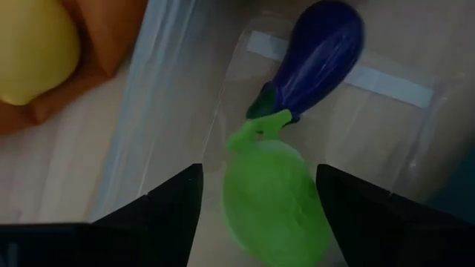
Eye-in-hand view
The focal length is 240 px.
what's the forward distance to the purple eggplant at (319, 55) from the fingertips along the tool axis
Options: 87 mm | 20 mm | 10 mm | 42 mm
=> 20 mm
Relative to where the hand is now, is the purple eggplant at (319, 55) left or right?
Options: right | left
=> right
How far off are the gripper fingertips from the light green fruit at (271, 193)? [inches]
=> 0.3 in
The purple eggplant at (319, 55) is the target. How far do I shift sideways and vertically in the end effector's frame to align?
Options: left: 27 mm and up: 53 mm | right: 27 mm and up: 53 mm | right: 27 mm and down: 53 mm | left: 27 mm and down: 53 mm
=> right: 27 mm and up: 53 mm
